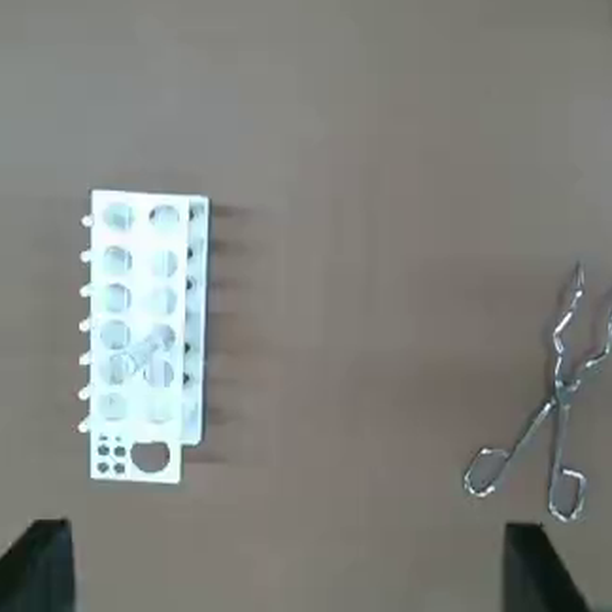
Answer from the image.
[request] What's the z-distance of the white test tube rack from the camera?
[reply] Depth: 549 mm.
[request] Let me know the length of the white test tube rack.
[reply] Around 220 mm long.
